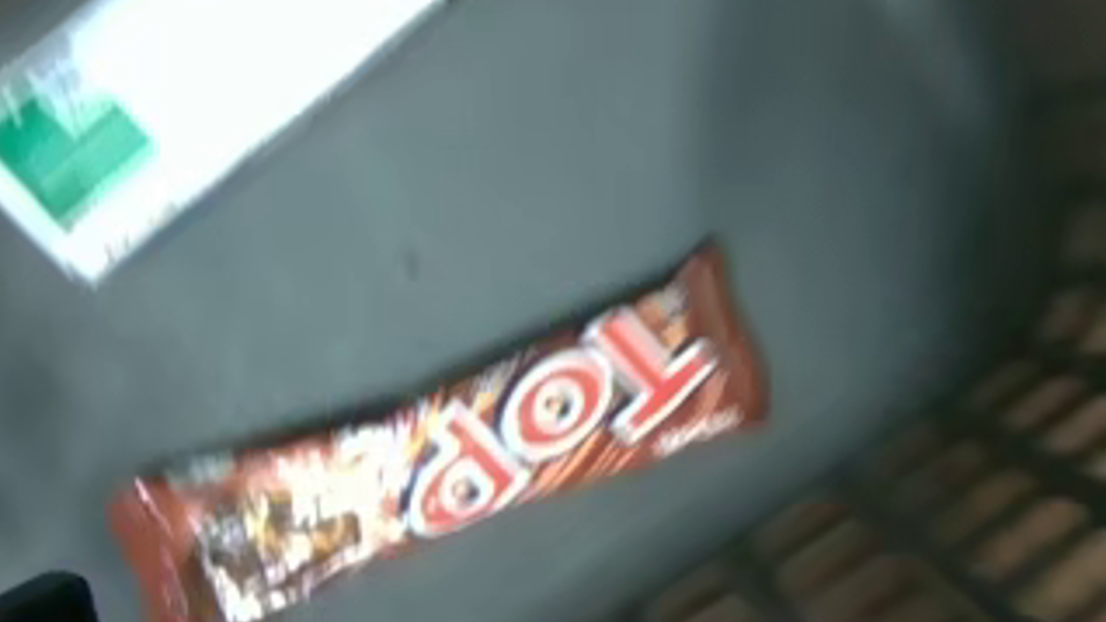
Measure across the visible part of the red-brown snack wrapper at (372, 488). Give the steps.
True size ≈ 17.9 cm
Edge pixels: (139, 584), (744, 336)
Apparent size = √((744 − 139)² + (584 − 336)²) = 654 px
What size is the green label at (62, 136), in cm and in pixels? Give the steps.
True size ≈ 3.0 cm
Edge pixels: (25, 96), (108, 185)
Apparent size = √((108 − 25)² + (185 − 96)²) = 122 px
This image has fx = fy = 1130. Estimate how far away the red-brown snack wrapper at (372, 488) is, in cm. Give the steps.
Depth = focal length × true size / apparent size = 1130 × 17.9 / 654 = 30.9 cm
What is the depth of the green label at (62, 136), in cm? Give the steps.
Depth = focal length × true size / apparent size = 1130 × 3.0 / 122 = 27.8 cm
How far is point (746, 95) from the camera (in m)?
0.33
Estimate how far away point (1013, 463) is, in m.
0.28
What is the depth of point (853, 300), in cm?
33.6
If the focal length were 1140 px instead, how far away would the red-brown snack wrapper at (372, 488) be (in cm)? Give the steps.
Depth = focal length × true size / apparent size = 1140 × 17.9 / 654 = 31.2 cm
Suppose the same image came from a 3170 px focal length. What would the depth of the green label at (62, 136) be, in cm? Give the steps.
Depth = focal length × true size / apparent size = 3170 × 3.0 / 122 = 78.0 cm
